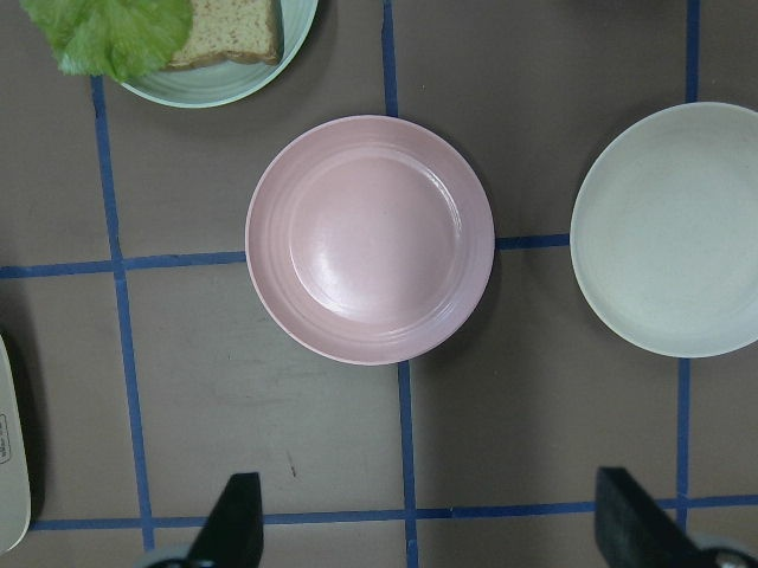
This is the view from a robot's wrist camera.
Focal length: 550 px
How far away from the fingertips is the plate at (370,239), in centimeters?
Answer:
32.3 cm
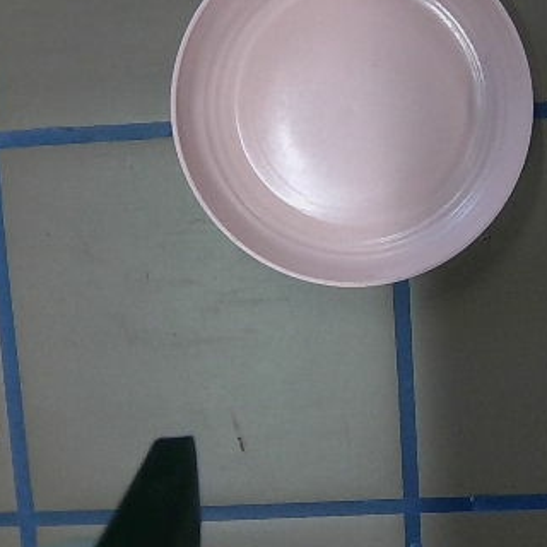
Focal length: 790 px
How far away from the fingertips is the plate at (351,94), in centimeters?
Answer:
32.1 cm
